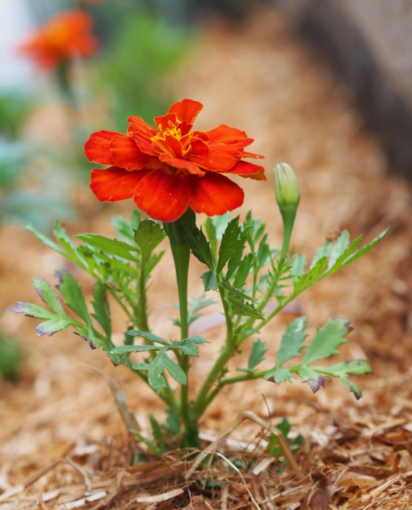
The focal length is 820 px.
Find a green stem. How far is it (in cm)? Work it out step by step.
Position in the image: (181, 284)
Edges: (177, 221), (190, 446)
Span in pixels = √((190 - 177)² + (446 - 221)²) = 225 px
True span ≈ 6.6 cm
Depth = focal length × true span / span in pixels = 820 × 6.6 / 225 = 24.1 cm
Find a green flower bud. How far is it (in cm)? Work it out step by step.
Position in the image: (286, 200)
Edges: (285, 163), (286, 255)
Span in pixels = √((286 - 285)² + (255 - 163)²) = 92 px
True span ≈ 2.7 cm
Depth = focal length × true span / span in pixels = 820 × 2.7 / 92 = 24.1 cm
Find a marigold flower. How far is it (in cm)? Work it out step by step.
Position in the image: (172, 165)
Edges: (89, 160), (262, 168)
Span in pixels = √((262 - 89)² + (168 - 160)²) = 173 px
True span ≈ 4.7 cm
Depth = focal length × true span / span in pixels = 820 × 4.7 / 173 = 22.3 cm
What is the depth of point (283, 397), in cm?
33.4
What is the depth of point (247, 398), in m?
0.342
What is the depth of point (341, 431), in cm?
28.4
